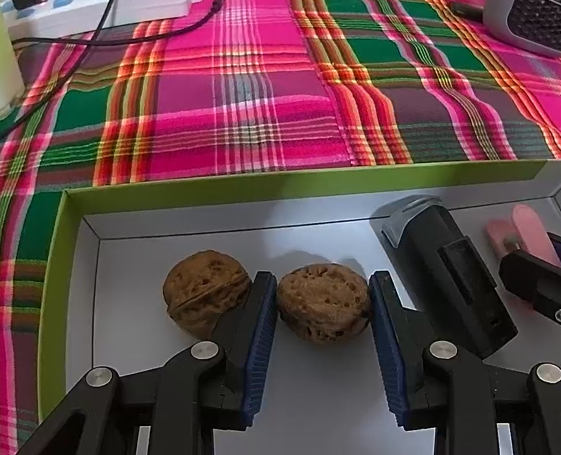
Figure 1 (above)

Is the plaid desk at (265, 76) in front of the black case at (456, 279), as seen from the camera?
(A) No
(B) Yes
(A)
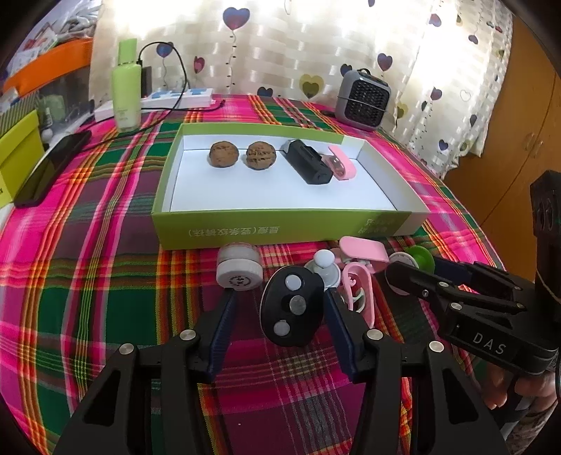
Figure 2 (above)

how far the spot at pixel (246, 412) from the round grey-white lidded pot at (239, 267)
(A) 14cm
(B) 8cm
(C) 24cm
(B)
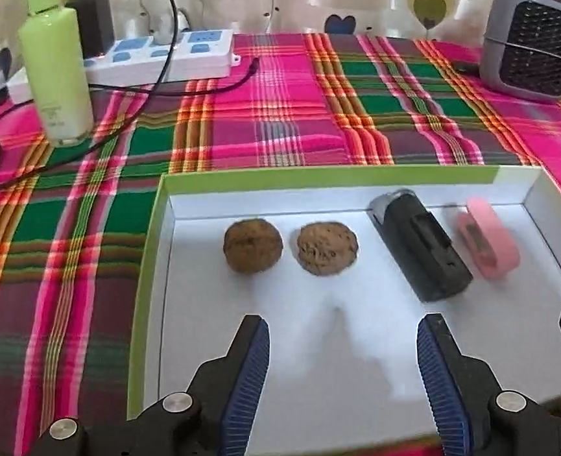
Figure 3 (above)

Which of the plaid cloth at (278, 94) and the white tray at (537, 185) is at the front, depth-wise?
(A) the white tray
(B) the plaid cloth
(A)
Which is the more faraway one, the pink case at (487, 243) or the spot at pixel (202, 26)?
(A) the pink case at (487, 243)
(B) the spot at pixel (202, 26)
(B)
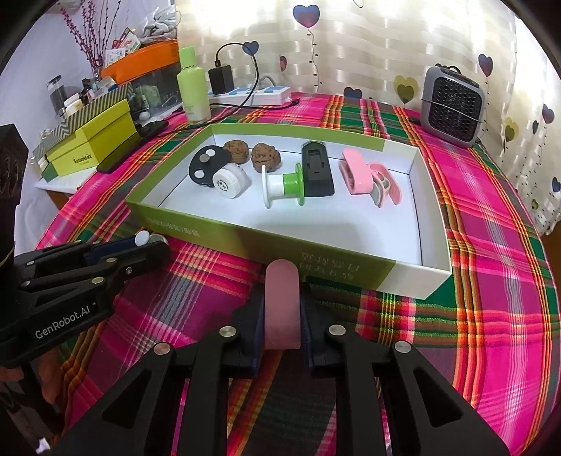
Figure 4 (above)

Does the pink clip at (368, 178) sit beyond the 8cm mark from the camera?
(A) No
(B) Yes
(B)
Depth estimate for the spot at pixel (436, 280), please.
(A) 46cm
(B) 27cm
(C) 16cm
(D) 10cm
(D)
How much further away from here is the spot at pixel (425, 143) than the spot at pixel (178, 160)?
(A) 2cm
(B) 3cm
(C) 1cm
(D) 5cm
(D)
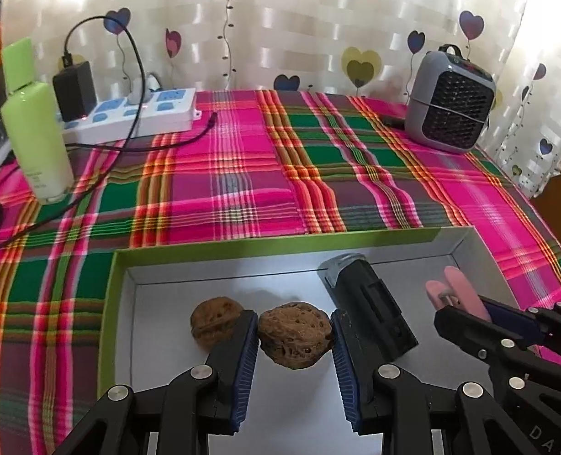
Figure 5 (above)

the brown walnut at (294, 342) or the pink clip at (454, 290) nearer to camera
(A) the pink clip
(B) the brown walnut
(B)
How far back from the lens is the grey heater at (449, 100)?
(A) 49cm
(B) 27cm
(B)
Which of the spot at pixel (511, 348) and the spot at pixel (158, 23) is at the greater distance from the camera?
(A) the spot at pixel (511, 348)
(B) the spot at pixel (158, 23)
(B)
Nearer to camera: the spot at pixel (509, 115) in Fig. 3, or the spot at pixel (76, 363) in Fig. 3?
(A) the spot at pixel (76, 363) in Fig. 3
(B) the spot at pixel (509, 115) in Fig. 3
(A)
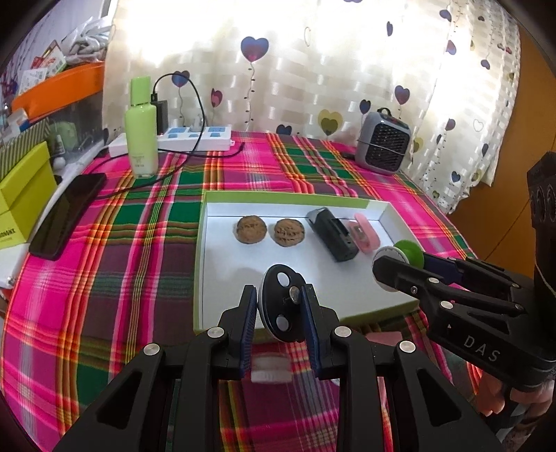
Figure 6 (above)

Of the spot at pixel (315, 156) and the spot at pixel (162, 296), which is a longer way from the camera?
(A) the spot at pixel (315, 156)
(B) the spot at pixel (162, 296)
(A)
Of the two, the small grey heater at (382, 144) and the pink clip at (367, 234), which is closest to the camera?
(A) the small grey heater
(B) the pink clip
(B)
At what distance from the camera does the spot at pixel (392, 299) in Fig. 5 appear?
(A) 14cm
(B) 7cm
(A)
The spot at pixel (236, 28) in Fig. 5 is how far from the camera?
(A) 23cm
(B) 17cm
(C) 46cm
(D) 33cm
(D)
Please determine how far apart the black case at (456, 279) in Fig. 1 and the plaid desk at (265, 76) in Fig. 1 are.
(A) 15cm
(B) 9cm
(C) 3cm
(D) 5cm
(A)
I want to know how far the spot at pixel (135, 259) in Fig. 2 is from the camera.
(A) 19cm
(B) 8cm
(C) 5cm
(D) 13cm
(D)
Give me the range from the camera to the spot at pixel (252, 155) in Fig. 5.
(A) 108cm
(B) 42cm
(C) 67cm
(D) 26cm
(D)
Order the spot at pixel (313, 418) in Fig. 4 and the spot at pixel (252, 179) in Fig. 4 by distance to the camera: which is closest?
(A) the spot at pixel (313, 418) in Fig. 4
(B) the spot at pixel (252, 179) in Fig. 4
(A)
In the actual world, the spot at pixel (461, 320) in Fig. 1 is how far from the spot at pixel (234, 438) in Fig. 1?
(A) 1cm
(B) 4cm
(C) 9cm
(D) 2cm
(C)
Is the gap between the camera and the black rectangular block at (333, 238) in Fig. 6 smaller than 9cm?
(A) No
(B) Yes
(A)
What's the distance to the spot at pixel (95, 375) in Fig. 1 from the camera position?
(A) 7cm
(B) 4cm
(A)
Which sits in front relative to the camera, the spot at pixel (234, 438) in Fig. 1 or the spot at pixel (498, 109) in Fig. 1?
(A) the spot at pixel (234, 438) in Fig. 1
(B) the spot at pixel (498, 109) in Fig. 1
(A)
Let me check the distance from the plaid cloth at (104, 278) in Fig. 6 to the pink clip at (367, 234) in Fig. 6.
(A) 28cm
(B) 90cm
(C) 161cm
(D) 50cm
(A)
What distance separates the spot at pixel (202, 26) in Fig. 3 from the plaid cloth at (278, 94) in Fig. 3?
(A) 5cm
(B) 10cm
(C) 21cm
(C)
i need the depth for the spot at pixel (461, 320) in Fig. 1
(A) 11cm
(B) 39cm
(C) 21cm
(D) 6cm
(A)
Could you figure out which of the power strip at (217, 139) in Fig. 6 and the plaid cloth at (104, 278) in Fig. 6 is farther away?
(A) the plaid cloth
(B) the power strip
(B)
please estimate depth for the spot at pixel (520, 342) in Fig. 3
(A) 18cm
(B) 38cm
(A)
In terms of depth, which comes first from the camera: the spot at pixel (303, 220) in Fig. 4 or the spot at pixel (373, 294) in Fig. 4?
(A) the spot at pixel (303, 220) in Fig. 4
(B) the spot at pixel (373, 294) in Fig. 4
(B)
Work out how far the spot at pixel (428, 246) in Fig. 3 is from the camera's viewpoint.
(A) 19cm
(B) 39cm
(A)
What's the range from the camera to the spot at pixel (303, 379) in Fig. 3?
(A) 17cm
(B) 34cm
(A)
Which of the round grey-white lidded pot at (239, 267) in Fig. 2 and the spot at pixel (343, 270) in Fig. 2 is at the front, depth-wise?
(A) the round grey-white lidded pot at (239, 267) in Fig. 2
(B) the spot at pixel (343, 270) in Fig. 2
(A)
